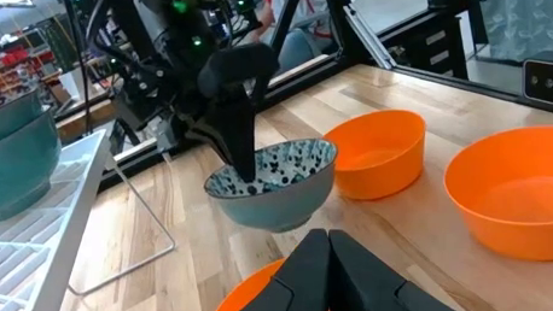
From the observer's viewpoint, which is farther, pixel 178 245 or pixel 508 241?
pixel 178 245

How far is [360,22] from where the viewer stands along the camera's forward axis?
0.744m

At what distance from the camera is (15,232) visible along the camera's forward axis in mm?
284

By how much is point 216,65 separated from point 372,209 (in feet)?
0.650

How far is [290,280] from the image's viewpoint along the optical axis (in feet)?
0.235

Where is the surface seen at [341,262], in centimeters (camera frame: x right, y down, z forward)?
(1.4, 2.3, 8.3)

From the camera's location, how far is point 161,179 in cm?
67.2

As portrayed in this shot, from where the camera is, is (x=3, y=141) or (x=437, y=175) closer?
(x=3, y=141)

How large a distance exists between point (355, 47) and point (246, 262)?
21.28 inches

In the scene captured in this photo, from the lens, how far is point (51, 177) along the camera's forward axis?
1.114ft

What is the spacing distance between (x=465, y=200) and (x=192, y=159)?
48.6cm

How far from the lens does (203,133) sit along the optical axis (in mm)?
393

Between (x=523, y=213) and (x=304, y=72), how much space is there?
1.876 ft

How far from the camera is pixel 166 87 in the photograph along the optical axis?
36.1cm

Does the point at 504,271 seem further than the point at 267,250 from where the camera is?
No

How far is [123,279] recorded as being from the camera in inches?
17.71

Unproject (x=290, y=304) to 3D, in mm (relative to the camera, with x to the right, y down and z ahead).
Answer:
(2, 24, 62)

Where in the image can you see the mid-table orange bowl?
(242, 297)
